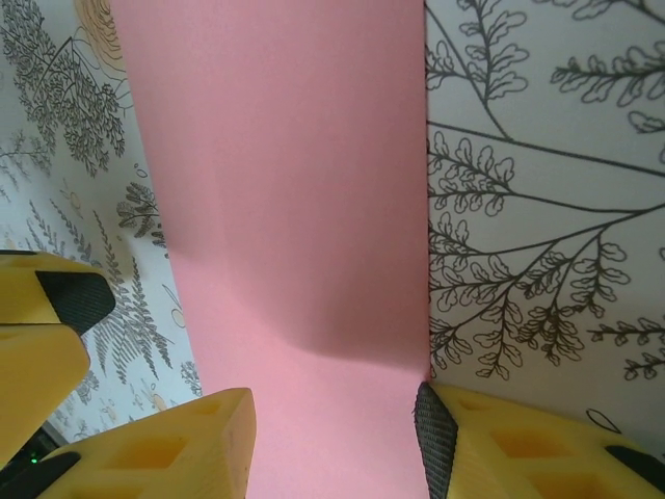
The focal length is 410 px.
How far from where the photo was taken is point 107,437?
0.221 feet

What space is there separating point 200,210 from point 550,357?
9.8 centimetres

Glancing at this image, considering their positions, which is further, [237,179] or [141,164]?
[141,164]

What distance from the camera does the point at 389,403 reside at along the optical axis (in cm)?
10.0

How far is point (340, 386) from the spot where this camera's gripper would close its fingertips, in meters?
0.016

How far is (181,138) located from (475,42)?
0.083 m

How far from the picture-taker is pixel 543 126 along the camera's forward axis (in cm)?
6.1

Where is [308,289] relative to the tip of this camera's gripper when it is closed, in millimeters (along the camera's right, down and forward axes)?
(-8, -25, 11)

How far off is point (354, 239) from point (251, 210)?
3.2 centimetres

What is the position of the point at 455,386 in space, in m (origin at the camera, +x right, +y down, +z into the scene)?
(0.026, 0.029, 0.086)

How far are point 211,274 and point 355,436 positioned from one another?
0.212ft

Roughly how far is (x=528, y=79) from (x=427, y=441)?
0.074 m

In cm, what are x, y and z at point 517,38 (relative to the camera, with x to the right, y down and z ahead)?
(2.7, -3.1, 5.9)

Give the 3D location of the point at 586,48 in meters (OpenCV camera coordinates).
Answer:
(0.034, -0.027, 0.055)

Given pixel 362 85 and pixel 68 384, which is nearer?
pixel 362 85

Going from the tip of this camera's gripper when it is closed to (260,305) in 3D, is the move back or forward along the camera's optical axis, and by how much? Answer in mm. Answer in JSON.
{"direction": "forward", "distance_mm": 25}

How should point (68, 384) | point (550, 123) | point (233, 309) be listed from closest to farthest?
point (550, 123), point (68, 384), point (233, 309)

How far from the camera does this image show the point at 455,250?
7.6cm

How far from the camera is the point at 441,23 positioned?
0.212 ft

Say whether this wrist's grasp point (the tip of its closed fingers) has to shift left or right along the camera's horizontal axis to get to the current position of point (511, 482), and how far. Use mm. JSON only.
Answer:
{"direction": "right", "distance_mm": 23}

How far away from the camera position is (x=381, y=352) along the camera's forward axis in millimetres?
96

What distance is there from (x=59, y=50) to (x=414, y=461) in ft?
0.563

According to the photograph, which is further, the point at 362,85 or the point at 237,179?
the point at 237,179

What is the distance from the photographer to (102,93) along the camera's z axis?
13.1 centimetres

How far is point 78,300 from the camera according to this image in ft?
0.479

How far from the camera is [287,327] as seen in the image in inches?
4.49

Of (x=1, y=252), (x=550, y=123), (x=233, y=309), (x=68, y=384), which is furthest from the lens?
(x=1, y=252)
